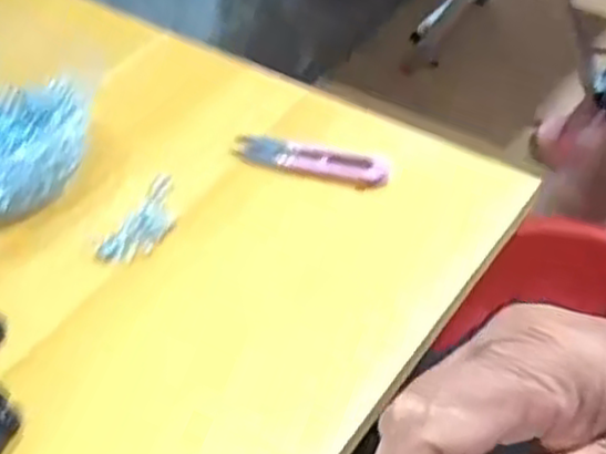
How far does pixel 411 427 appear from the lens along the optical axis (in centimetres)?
23.1

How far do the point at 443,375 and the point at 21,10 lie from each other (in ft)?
1.686

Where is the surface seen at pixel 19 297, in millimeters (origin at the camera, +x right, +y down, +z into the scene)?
(-151, 38, 440)

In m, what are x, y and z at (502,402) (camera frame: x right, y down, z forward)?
(0.056, 0.050, 0.226)

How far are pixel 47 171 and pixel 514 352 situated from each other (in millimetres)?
317

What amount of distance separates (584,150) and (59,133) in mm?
832

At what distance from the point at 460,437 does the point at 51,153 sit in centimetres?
31.9

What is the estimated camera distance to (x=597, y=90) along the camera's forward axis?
1.150 m

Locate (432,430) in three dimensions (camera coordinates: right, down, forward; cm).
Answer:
(3.7, 5.8, 22.8)

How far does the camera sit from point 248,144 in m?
0.507

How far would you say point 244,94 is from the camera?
55.4cm

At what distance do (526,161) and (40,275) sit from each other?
2.970 ft

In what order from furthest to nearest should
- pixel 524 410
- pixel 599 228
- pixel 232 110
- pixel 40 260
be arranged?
pixel 599 228 > pixel 232 110 > pixel 40 260 > pixel 524 410

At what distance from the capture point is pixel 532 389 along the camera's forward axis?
22.5cm

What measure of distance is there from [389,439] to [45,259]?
28.1 centimetres

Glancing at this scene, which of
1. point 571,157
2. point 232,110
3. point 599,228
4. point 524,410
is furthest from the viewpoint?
point 571,157

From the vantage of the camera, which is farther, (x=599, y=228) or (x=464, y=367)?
(x=599, y=228)

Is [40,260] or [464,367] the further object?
[40,260]

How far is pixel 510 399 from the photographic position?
0.740ft

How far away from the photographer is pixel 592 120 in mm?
1128

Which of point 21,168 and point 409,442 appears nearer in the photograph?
point 409,442

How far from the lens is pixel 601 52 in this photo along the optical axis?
52.56 inches

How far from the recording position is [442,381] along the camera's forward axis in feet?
0.781
